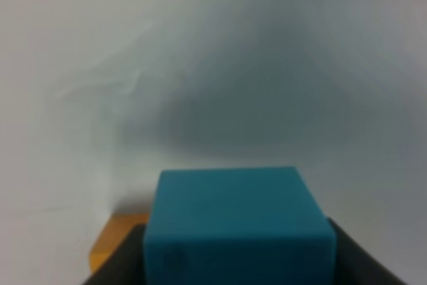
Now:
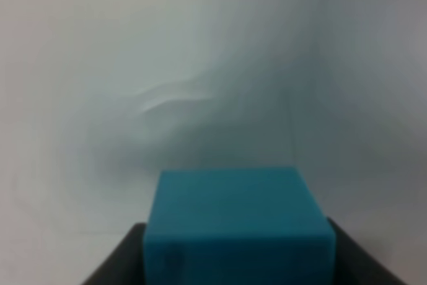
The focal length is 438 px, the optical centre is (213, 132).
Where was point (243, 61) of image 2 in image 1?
[142, 51]
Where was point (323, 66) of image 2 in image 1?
[212, 49]
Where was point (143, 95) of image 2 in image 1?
[57, 90]
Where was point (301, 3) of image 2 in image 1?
out of view
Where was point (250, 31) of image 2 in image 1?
[144, 24]
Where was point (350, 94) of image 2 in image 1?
[237, 71]
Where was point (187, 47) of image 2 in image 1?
[90, 44]
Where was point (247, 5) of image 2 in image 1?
[138, 1]
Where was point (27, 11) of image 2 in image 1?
out of view
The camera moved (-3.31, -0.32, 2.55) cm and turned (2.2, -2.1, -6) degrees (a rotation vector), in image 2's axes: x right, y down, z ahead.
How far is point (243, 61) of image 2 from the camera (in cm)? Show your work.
Match in image 1: (142, 51)
Lens distortion: small
Corrected for the turn = (142, 51) rotated by (-2.2, 2.1, 6) degrees = (167, 63)
Shift in x = 167 - 243 = -76 px
Pixels from centre = 167 - 213 = -46 px
Depth = (focal length · move right - pixels from centre · move ahead) / shift = (438 · (-3.31) - (-46) · 2.55) / (-76) = (-1449.78 - (-117.3)) / (-76) = -1332.48 / (-76) = 17.5 cm
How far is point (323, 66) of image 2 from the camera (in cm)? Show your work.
Match in image 1: (212, 49)
Lens distortion: small
Corrected for the turn = (212, 49) rotated by (-2.2, 2.1, 6) degrees = (236, 67)
Shift in x = 236 - 323 = -87 px
Pixels from centre = 236 - 213 = 23 px
Depth = (focal length · move right - pixels from centre · move ahead) / shift = (438 · (-3.31) - 23 · 2.55) / (-87) = (-1449.78 - 58.65) / (-87) = -1508.43 / (-87) = 17.3 cm
